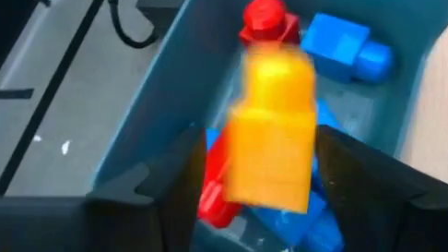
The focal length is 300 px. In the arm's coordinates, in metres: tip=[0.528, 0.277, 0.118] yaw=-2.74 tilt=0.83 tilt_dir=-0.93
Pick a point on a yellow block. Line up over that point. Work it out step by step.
Yellow block: pixel (272, 138)
Spot straight below the gripper: (263, 141)
Offset right in the image ≈ 0.005 m
Offset up in the image ≈ -0.002 m
Image right, in the arm's axes = (cos(yaw), sin(yaw)) = (cos(-2.74), sin(-2.74)) = (-0.920, -0.391)
Image up, in the arm's axes = (-sin(yaw), cos(yaw)) = (0.391, -0.920)
Move = offset right × image right + offset up × image up = 0.005 × (-0.920, -0.391) + (-0.002) × (0.391, -0.920) = (-0.005, 0.000) m
New position = tip + move = (0.528, 0.277) + (-0.005, 0.000) = (0.523, 0.277) m
Distance to move = √((-0.005)² + 0.000²) = 0.005 m
Lined up before the move (within 0.02 m)? 0.005 < 0.02, so yes
